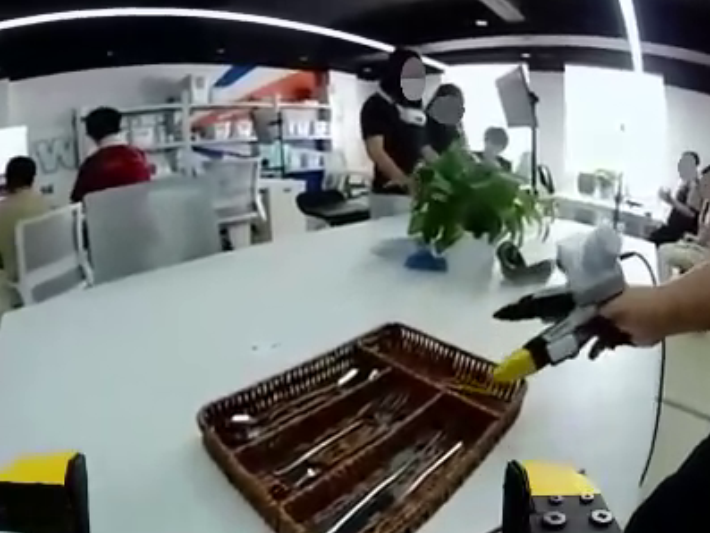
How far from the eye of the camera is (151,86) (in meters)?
3.706

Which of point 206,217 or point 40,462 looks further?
point 206,217

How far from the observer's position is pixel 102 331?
0.619 meters

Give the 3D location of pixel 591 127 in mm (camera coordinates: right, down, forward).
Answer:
(3106, -1758, 3934)

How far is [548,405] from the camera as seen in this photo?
1.543ft

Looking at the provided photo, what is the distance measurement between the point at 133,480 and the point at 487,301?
0.759m

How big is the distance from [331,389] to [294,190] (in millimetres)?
2747

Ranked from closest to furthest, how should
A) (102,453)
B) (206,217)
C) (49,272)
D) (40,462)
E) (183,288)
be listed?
(40,462)
(102,453)
(183,288)
(206,217)
(49,272)

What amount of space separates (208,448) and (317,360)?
195 millimetres

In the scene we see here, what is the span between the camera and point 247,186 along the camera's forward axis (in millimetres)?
2952

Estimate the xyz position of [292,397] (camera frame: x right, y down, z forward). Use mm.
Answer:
(-79, 173, 471)

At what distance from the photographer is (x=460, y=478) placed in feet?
1.102

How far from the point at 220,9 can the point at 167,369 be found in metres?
4.028

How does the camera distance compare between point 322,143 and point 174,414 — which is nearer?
point 174,414

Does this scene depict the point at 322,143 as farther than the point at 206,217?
Yes

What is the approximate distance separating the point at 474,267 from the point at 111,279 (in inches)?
42.96

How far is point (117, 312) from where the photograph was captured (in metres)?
0.705

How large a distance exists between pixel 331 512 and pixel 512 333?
0.496 m

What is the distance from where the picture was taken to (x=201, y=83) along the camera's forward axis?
404.0 centimetres

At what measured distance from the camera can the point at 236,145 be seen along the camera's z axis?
4329 millimetres

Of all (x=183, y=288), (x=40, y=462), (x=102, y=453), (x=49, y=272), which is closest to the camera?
(x=40, y=462)

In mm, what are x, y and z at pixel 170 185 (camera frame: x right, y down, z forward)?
(-621, -284, 1158)

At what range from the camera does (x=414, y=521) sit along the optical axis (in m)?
0.280
